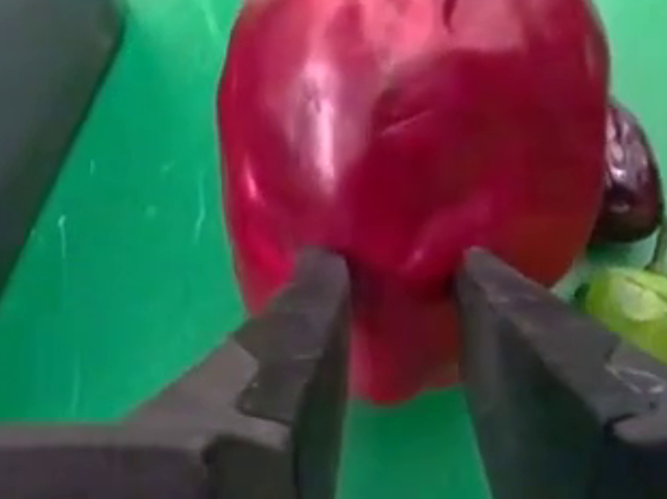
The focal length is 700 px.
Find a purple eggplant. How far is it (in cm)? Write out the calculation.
Position in the image: (631, 201)
Endpoints: (626, 241), (640, 125)
Apparent span = √((640 - 626)² + (241 - 125)²) = 117 px
Actual span ≈ 2.5 cm
Depth = focal length · actual span / apparent span = 700 · 2.5 / 117 = 15.0 cm
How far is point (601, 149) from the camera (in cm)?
11.8
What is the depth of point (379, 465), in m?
0.152
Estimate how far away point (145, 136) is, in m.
0.191
